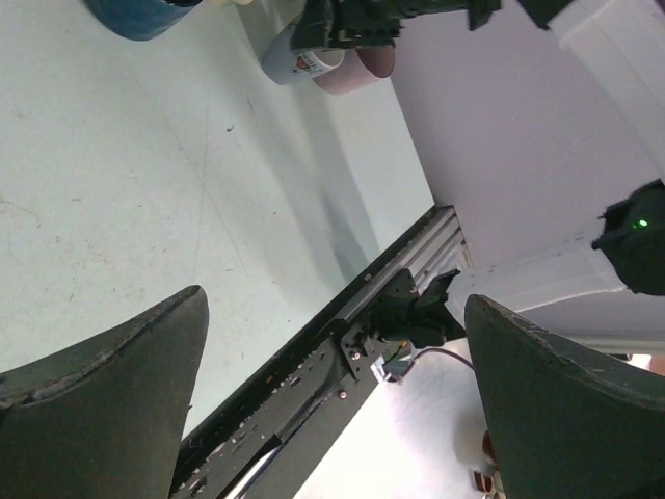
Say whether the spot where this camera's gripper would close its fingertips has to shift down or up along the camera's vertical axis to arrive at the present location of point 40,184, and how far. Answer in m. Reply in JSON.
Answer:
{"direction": "up", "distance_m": 0.072}

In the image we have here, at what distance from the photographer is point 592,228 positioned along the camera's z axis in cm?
41.6

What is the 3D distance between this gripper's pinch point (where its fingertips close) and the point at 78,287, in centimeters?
31.8

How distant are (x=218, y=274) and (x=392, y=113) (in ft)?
1.43

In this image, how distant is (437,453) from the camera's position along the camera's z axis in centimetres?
75.0

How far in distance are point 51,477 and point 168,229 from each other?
0.40 m

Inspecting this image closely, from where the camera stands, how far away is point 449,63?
29.33 inches

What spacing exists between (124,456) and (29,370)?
2.6 cm

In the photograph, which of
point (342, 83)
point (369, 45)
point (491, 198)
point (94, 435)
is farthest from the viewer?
point (491, 198)

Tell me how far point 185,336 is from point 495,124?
73.4cm

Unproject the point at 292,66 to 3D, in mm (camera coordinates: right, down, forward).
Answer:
(-47, -214, 522)

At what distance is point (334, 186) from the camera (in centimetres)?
63.0

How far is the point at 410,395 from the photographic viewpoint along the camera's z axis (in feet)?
2.33

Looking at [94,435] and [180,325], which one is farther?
[180,325]

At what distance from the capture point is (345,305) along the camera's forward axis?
0.63 meters

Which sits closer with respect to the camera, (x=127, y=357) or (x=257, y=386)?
(x=127, y=357)

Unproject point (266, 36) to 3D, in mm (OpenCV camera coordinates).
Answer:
(-84, -270, 566)

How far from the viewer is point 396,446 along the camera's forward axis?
0.67 metres

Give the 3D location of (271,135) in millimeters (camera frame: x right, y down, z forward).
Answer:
(-75, -141, 556)

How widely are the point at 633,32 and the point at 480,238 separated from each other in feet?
1.93

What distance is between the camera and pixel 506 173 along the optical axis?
0.78 m

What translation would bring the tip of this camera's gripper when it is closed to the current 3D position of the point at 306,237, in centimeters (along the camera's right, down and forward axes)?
(-3.5, -3.4, 43.3)

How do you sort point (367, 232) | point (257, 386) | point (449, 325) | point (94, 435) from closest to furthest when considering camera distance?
point (94, 435) < point (257, 386) < point (449, 325) < point (367, 232)

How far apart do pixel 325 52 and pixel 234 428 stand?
16.92 inches

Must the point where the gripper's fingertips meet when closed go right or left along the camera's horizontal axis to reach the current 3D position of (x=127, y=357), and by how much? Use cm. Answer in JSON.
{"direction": "left", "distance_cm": 4.4}

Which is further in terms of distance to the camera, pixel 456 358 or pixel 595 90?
pixel 456 358

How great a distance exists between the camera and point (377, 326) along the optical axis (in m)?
0.64
